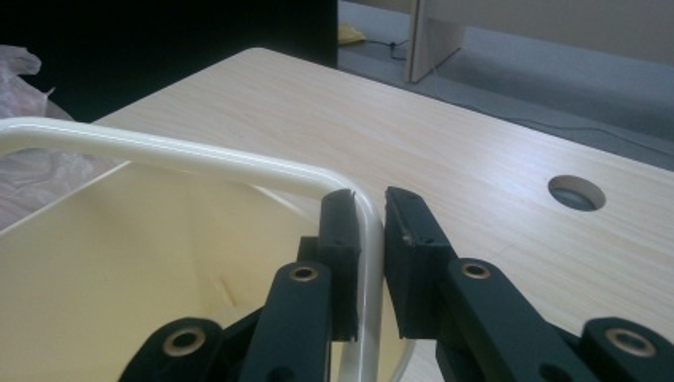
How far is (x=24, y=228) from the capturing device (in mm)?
131

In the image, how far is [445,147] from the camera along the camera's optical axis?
1.294 feet

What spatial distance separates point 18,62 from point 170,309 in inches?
8.63

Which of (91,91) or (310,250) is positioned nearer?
(310,250)

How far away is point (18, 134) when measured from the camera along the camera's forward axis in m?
0.12

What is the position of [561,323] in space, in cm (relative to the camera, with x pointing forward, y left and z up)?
(24.5, -16.1, -9.5)

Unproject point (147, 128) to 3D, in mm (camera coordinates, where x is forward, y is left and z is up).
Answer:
(449, 248, 82)

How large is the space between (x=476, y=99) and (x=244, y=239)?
1747 millimetres

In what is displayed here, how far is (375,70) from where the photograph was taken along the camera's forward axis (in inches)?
75.32

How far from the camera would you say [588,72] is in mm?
1830

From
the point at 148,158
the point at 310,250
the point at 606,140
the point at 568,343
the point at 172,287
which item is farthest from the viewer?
the point at 606,140

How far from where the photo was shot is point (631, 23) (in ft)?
3.85

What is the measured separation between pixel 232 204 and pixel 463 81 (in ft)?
6.21

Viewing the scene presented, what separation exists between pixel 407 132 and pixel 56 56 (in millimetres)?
748

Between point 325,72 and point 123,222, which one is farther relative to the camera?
point 325,72

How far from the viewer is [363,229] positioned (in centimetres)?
9.3

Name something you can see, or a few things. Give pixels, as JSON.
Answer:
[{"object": "ring", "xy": [197, 156]}]

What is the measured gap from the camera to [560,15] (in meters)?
1.27
